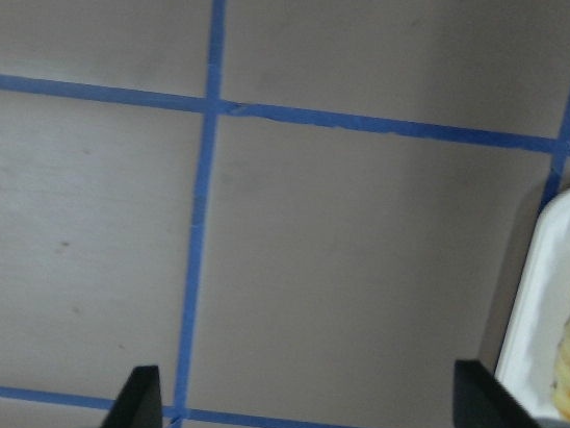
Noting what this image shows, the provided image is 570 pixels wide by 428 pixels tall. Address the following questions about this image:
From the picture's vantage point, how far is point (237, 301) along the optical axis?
0.358m

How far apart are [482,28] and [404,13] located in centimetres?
5.1

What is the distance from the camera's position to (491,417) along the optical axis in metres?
0.123

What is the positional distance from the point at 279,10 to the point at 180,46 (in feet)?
0.222

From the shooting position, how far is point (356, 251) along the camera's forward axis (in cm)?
34.9

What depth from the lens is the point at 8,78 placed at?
0.313m

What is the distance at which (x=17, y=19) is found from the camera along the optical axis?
0.996ft

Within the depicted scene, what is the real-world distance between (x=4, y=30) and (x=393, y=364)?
36.0 centimetres

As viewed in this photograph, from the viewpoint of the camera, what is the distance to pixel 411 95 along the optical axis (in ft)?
1.051

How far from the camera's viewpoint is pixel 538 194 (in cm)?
33.9

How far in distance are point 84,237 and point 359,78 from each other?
221 mm

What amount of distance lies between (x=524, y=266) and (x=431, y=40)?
0.568 ft

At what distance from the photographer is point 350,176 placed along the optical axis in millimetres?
334

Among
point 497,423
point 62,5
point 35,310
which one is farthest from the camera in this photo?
point 35,310

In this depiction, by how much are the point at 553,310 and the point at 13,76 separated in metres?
0.413

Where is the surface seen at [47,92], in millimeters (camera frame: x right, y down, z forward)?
(-159, -81, 316)

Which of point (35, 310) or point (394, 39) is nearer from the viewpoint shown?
point (394, 39)

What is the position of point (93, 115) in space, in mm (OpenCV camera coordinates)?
(-129, -67, 321)

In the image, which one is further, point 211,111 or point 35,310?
point 35,310

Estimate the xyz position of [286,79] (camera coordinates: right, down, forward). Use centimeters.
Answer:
(0.1, -8.8, 31.7)

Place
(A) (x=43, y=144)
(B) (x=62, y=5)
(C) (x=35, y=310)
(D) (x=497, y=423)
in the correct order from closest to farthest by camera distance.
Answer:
(D) (x=497, y=423), (B) (x=62, y=5), (A) (x=43, y=144), (C) (x=35, y=310)

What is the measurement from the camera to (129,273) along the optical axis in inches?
13.83
